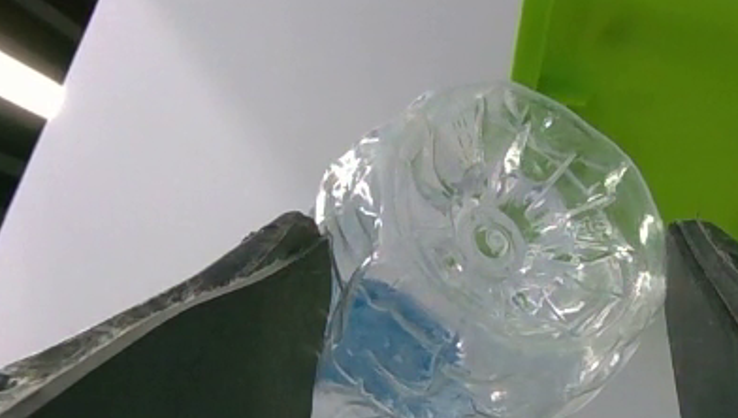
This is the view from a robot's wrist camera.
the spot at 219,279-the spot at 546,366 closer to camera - The spot at 219,279
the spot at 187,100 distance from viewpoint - 934 mm
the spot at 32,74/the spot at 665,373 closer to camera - The spot at 665,373
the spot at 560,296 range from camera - 138 mm
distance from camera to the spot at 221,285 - 109 mm
